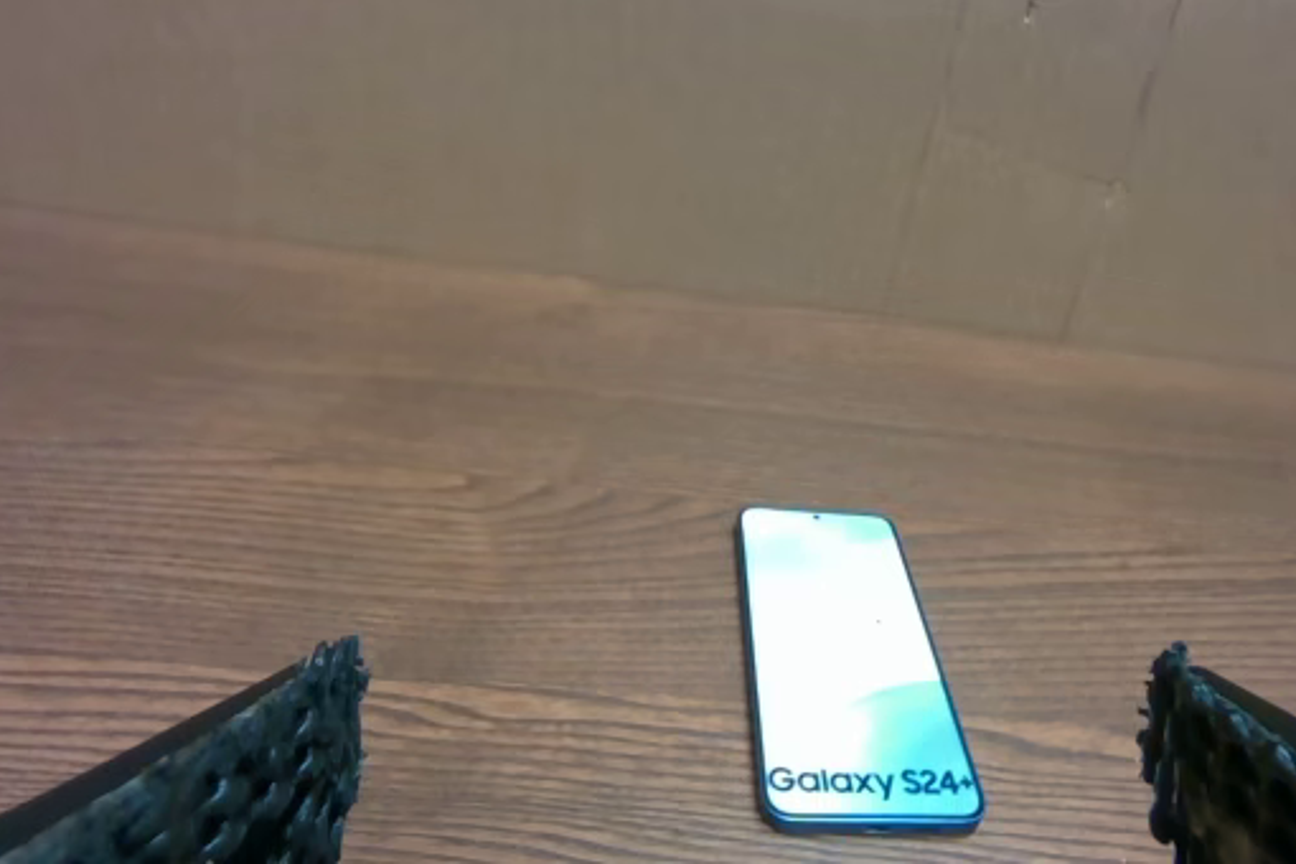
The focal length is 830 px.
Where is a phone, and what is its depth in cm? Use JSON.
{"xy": [865, 766], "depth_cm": 27.8}
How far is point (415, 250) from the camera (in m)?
0.600
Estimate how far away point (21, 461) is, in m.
0.351
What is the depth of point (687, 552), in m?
0.369
